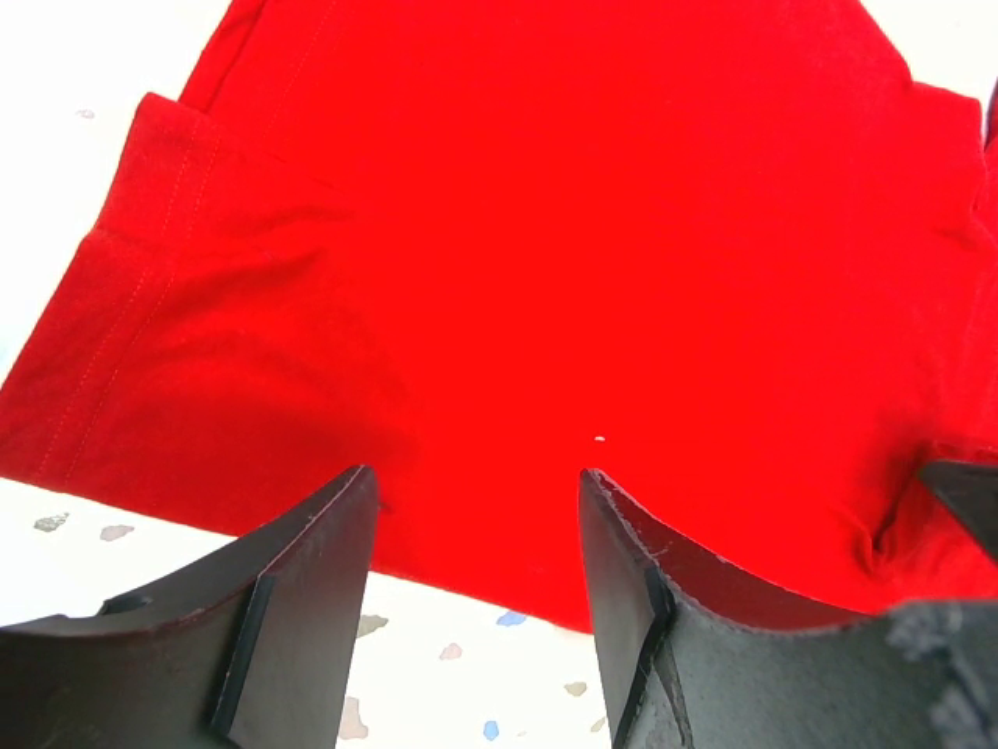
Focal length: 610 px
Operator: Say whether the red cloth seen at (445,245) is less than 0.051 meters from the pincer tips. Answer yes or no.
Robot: No
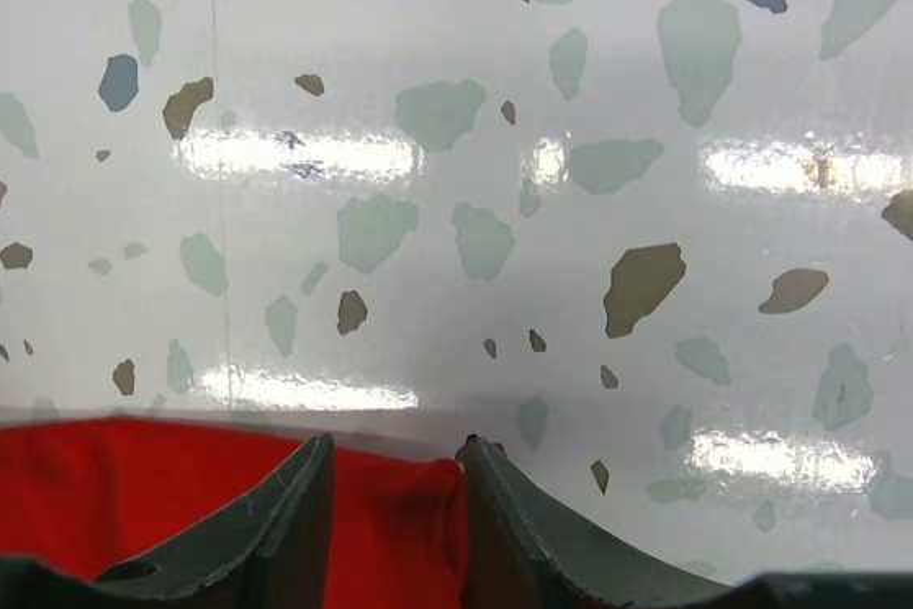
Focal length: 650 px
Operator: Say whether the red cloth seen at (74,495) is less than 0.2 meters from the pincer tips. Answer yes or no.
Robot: Yes
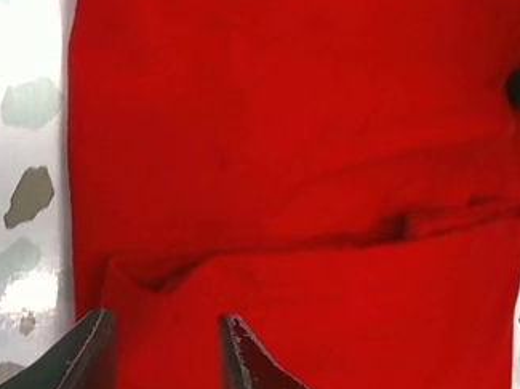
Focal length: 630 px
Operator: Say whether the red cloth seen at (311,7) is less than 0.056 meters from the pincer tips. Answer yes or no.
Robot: No
